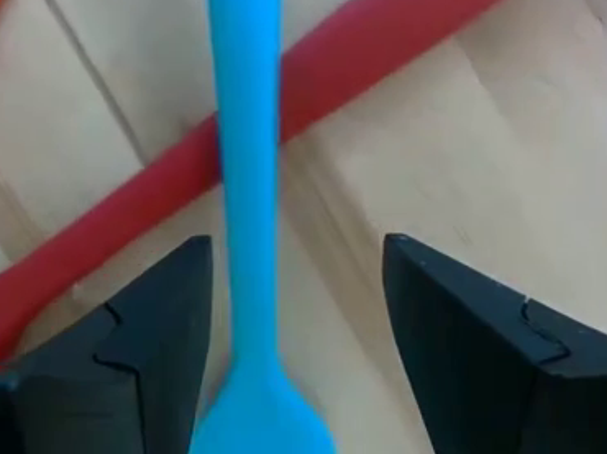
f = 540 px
> Tool tip moves 3cm along its heading. Still short of the blue silicone spatula at column 237, row 112 afterwards? True or false?
false
> Give me the in-plane correction for aiming the gripper at the blue silicone spatula at column 237, row 112. Give it in centimeters. Just the number. Count left and up as positive.
[+1, +3]
